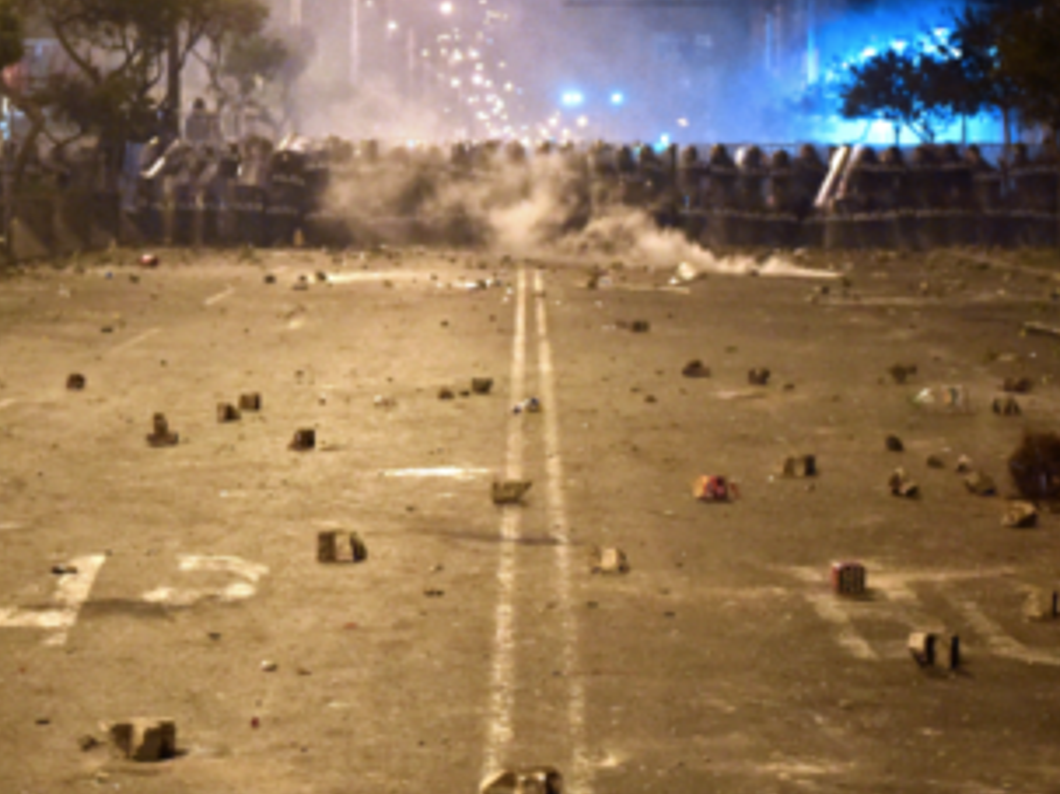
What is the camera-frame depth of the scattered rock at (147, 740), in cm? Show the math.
Edge pixels: (107, 739), (177, 739)
True span across the line of sight ≈ 20.5 cm
Span in the image = 177 − 107 = 70 px
Focal length ≈ 1990 px
Distance from the camera = focal length × true span / span in the image = 1990 × 20.5 / 70 = 582.8 cm
